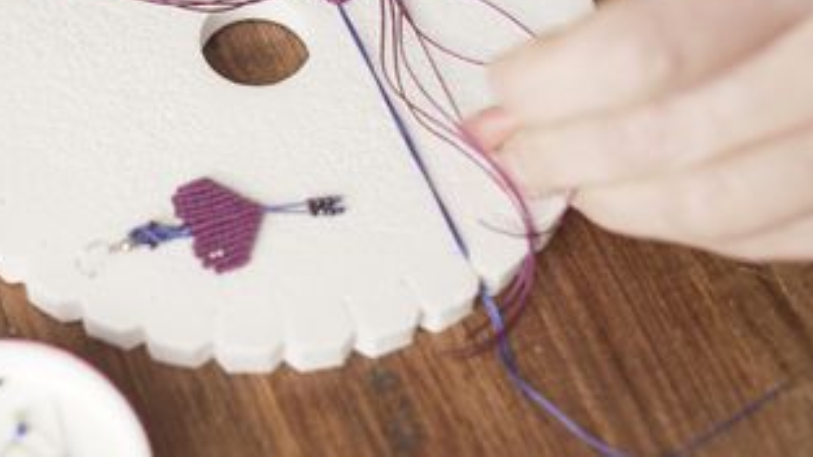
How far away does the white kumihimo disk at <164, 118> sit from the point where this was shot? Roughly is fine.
approx. 56 cm
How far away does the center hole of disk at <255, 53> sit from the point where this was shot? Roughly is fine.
approx. 58 cm
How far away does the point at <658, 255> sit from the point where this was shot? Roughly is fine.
approx. 55 cm
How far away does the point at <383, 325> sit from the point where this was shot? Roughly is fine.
approx. 53 cm
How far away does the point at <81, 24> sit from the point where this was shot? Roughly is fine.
approx. 58 cm
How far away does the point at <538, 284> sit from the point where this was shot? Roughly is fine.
approx. 55 cm
